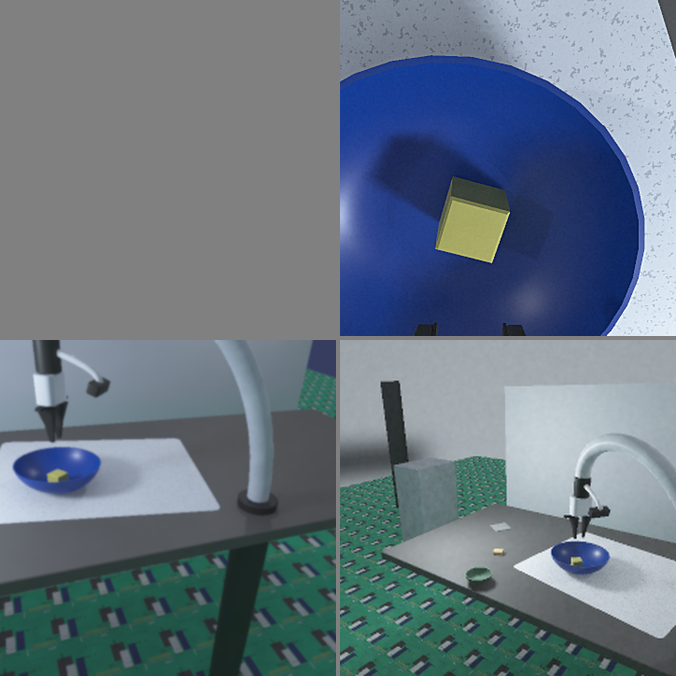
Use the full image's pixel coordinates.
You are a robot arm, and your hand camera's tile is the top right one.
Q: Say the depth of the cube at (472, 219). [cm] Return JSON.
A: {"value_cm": 21.3}
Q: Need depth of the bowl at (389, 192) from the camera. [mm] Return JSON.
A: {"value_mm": 238}
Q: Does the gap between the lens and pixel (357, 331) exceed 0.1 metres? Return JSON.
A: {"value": true}
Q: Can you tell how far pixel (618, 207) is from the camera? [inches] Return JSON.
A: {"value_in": 8.3}
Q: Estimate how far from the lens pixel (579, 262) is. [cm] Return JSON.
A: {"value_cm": 24.0}
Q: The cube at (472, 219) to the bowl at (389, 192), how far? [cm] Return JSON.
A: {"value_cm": 6.0}
